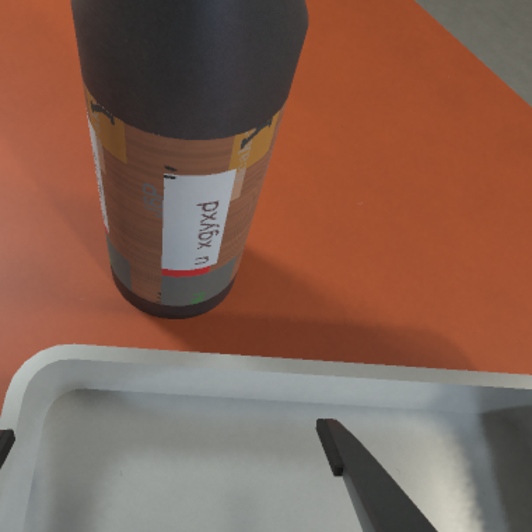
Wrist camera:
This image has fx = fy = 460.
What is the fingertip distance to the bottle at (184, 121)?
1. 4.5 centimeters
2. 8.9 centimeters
2
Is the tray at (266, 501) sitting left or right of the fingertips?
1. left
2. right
2
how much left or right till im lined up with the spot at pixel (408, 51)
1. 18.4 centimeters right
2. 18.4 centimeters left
1
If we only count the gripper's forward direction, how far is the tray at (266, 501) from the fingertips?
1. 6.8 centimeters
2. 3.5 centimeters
2
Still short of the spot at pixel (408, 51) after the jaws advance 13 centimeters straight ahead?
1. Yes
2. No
1
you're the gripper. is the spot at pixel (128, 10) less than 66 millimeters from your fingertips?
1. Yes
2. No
2
